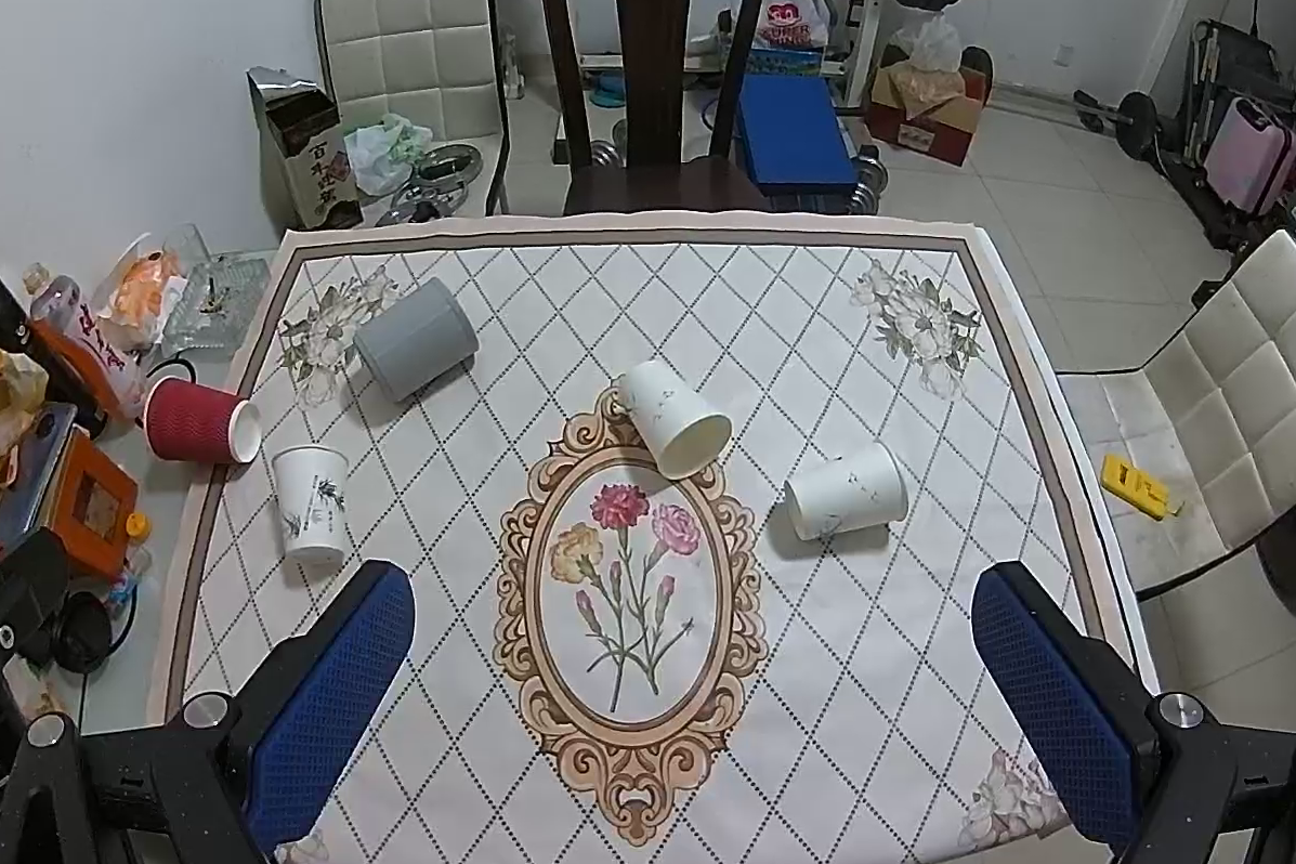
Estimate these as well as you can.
Input: To grasp the white cup at (677, 423), what opening width is needed? (Unit: centimetres)
Output: 6.2 cm.
Input: Camera distance of the gray cup at (424, 336)? (Unit: centimetres)
Output: 58.3 cm.
Input: Any idea how far the gray cup at (424, 336) is from the white cup at (677, 423)? (Unit: centimetres)
Output: 25.0 cm.
